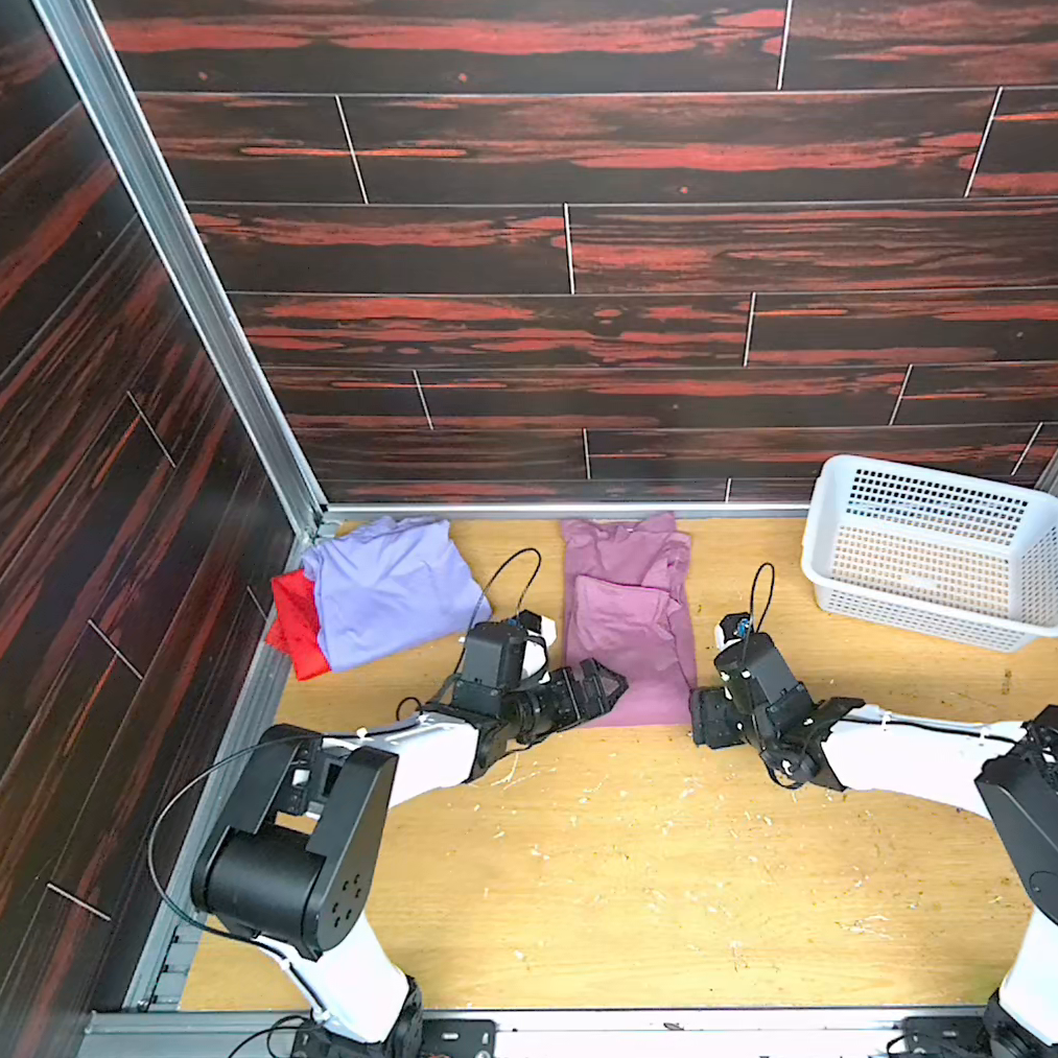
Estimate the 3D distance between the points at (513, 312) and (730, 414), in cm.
34.1
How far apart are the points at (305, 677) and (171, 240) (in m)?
0.549
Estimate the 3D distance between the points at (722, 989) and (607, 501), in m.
0.742
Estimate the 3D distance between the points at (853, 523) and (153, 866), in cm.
101.1
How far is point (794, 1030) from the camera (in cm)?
78.5
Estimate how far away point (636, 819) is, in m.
0.915
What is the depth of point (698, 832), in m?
0.904
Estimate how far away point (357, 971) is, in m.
0.582
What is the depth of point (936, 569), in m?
1.141
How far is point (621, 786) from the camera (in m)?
0.945
